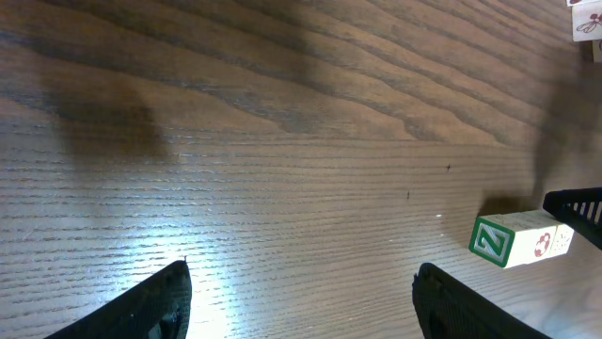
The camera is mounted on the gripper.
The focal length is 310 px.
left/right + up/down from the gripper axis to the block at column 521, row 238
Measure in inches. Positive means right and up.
[+6.2, -2.7]

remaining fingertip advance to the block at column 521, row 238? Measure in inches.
4.1

